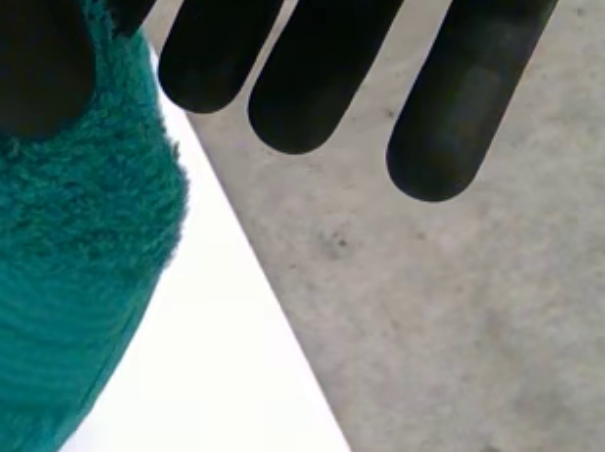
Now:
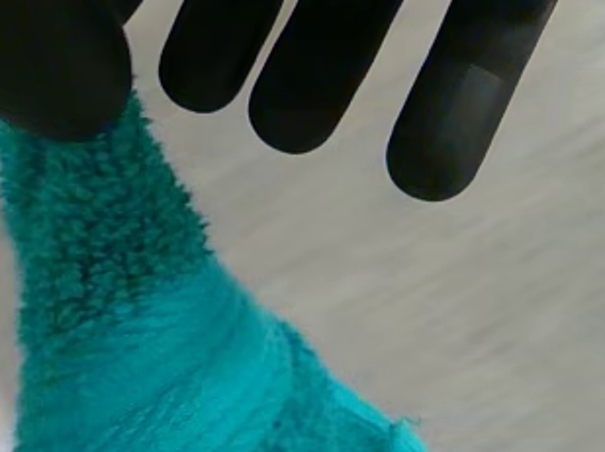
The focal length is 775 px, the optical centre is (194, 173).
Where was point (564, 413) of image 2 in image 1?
out of view
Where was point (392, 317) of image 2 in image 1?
out of view
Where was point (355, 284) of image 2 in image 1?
out of view
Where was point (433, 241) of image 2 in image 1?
out of view
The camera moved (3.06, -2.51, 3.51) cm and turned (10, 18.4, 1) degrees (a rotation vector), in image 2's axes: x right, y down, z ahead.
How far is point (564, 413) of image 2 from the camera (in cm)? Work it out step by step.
In image 1: out of view, so can't triangulate
Estimated depth: about 55.3 cm
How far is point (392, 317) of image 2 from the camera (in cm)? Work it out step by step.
In image 1: out of view, so can't triangulate
Estimated depth: about 58.5 cm
